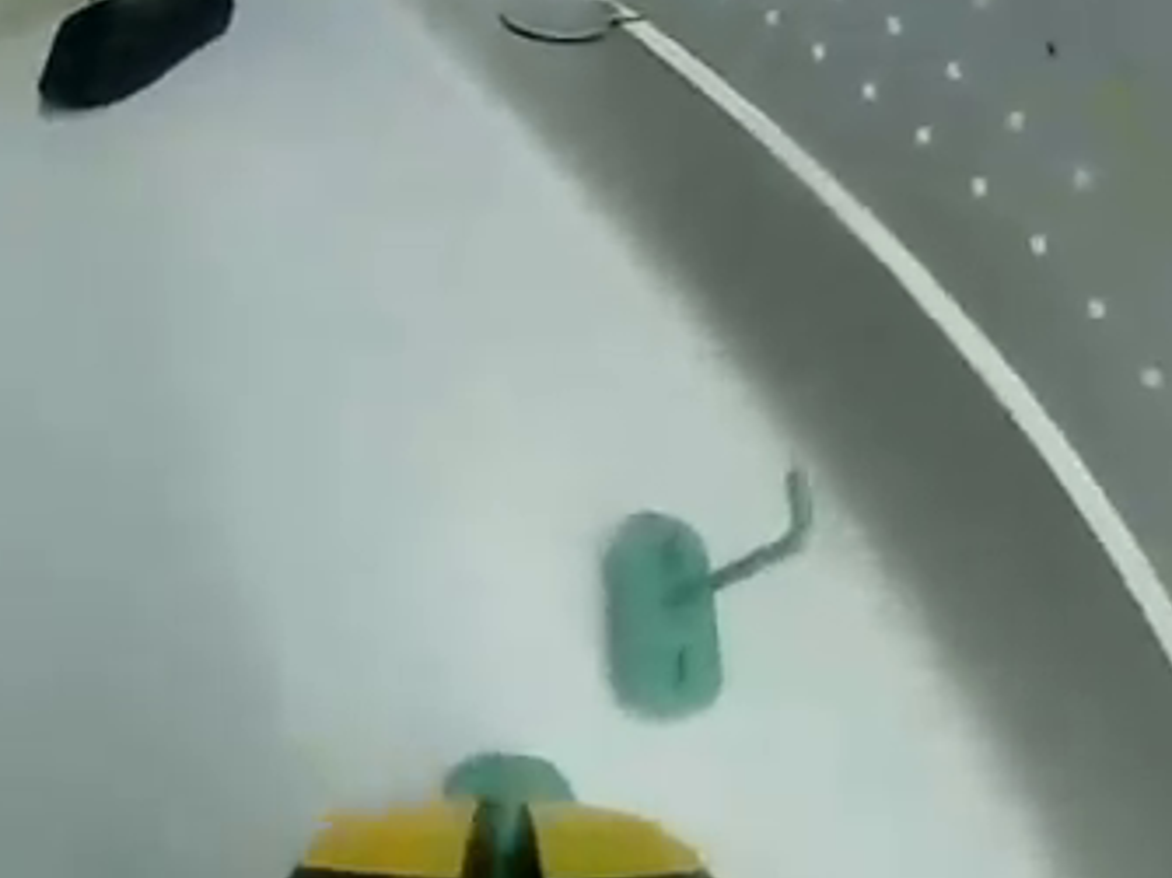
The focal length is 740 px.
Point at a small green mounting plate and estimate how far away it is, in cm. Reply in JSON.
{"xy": [666, 659], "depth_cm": 14.5}
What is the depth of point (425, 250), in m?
0.21
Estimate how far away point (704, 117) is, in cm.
26.9
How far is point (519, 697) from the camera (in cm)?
14.5
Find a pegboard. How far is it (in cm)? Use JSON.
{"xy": [1040, 71], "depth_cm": 13.9}
